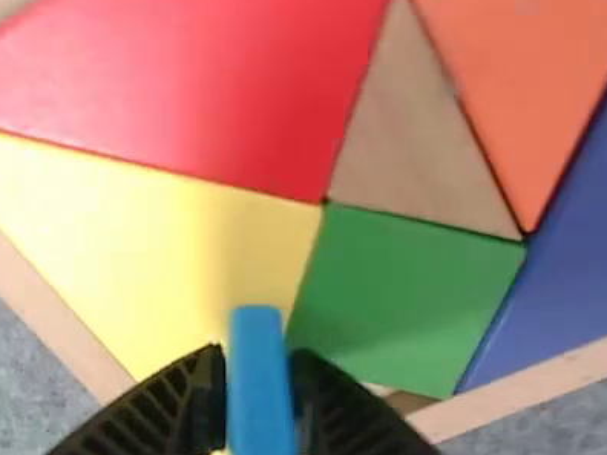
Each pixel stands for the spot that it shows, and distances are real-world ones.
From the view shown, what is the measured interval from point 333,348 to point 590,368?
50 mm

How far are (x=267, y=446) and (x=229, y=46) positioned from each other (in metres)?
0.061

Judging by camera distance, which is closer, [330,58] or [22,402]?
[330,58]

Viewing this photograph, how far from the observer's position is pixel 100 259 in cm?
12.5

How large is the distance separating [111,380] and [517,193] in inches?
3.39

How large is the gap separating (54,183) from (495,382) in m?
0.091

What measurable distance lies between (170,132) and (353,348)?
0.178 ft

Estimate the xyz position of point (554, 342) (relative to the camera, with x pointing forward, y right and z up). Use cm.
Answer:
(13.3, 4.8, -2.2)

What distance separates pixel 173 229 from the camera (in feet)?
0.398

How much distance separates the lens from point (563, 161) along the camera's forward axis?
0.116 metres

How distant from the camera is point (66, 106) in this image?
4.32 inches

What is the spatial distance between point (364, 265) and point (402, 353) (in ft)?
0.071

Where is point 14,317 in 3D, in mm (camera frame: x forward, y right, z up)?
(137, -58, -18)

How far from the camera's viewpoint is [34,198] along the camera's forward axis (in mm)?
118

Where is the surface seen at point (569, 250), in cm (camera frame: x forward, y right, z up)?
(12.4, 4.7, -0.4)

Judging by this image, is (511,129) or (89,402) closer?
(511,129)

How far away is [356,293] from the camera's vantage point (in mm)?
127

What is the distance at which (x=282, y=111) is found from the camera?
0.110 metres

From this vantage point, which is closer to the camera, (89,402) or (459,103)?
(459,103)

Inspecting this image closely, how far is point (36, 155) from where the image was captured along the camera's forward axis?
114 mm

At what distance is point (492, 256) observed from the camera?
124 mm
